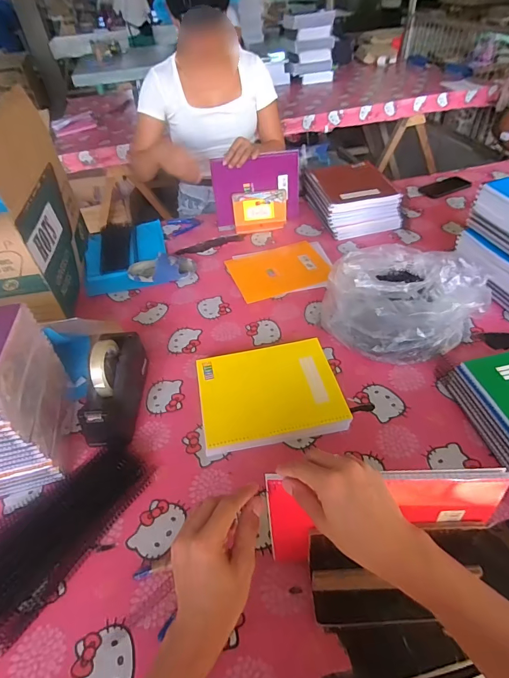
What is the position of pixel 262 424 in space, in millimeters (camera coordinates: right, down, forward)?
(14, 152, 691)

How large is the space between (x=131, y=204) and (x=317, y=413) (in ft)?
7.413

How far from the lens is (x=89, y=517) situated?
0.602 metres

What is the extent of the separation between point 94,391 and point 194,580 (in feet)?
1.441

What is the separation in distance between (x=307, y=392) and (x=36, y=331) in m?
0.487

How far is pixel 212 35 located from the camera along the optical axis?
3.541 feet

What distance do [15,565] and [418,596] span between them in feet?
1.797

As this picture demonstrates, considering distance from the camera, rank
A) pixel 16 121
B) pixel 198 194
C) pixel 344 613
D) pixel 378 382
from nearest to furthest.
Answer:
pixel 344 613 < pixel 378 382 < pixel 16 121 < pixel 198 194

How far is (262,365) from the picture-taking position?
0.770m

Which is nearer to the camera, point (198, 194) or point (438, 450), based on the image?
point (438, 450)

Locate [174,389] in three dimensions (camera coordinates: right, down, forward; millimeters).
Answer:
(-163, 102, 786)

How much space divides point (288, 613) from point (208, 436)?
0.278m

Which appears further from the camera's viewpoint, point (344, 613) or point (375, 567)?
point (344, 613)

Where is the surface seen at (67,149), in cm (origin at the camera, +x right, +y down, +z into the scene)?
(-102.2, -103.6, 211.1)

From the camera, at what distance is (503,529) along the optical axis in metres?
0.551

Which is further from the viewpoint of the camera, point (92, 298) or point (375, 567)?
point (92, 298)

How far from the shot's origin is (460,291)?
31.30 inches

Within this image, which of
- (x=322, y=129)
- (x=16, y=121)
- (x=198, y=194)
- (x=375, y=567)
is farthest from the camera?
(x=322, y=129)

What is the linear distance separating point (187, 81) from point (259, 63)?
0.248 meters

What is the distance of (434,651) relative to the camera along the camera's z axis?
1.513 ft

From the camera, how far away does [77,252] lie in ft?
3.554

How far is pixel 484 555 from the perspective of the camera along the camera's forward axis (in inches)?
20.74

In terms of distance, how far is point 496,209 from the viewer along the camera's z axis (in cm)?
81.3
